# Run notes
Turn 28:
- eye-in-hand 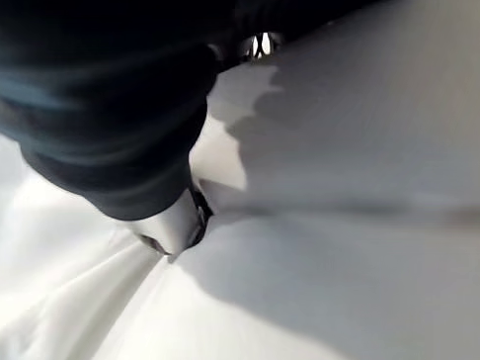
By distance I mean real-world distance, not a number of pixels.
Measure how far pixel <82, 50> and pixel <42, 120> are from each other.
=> Approximately 21 millimetres.
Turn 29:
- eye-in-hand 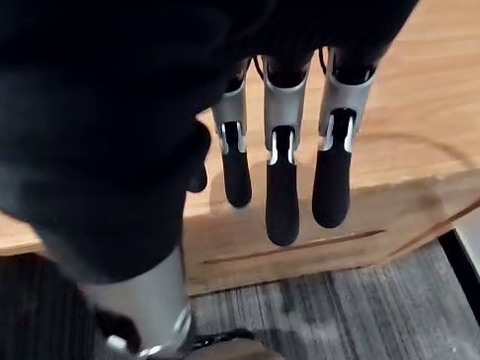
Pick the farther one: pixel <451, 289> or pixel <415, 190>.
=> Pixel <451, 289>.
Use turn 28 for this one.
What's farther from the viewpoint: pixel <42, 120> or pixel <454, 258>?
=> Pixel <454, 258>.
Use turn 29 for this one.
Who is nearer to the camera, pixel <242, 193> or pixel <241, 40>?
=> Pixel <241, 40>.
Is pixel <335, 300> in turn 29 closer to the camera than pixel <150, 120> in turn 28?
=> No.
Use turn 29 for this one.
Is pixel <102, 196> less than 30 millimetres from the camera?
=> No.
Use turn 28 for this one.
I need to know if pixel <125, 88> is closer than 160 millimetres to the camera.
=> Yes.
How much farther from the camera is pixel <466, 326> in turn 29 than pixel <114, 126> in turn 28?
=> 566 millimetres.
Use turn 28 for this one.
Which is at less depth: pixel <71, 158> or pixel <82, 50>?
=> Pixel <82, 50>.
